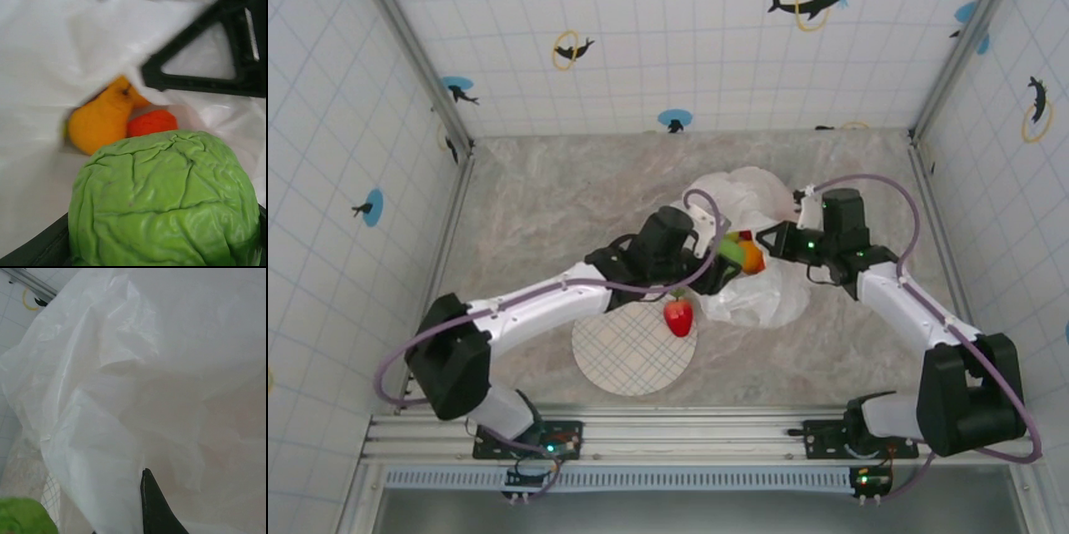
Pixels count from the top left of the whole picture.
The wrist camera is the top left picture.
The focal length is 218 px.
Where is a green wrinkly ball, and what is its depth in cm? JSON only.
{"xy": [164, 194], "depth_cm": 6.8}
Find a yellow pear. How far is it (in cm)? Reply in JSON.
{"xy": [101, 119], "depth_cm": 22.9}
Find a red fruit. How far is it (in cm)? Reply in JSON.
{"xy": [152, 122], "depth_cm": 25.5}
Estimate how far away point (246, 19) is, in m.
0.119
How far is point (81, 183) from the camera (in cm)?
7.7
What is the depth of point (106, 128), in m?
0.232
